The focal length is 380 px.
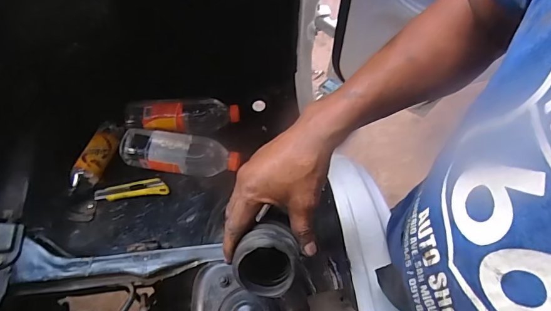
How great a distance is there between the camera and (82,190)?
791 mm

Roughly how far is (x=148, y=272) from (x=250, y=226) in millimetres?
223

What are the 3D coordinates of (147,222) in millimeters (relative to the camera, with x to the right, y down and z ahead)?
(-259, 136, 774)

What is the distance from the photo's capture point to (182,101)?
2.816 ft

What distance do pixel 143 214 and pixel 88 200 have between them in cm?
11.7

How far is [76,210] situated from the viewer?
774 mm

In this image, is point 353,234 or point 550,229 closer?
point 550,229

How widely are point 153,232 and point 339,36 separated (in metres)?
0.566

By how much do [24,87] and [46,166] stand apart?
0.233 meters

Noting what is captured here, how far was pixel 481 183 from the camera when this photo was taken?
0.262 m

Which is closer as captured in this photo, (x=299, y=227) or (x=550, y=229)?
(x=550, y=229)

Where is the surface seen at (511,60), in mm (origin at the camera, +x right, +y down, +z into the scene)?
(151, -61, 246)

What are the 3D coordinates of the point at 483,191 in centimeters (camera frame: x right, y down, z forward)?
(14.1, 2.4, 26.0)

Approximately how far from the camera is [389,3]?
0.730m

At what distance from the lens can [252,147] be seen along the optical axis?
860 millimetres

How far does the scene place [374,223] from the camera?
0.570 meters

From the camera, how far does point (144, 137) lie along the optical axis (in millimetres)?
837

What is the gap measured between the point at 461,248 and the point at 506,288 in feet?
0.124

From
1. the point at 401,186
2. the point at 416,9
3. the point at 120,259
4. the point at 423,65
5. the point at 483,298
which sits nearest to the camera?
the point at 483,298

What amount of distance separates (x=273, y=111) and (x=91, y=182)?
0.432 m

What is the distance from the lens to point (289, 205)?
1.276 feet

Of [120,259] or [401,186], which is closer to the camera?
[120,259]

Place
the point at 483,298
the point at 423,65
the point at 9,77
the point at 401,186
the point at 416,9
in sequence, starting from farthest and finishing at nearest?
the point at 401,186 > the point at 9,77 > the point at 416,9 > the point at 423,65 > the point at 483,298
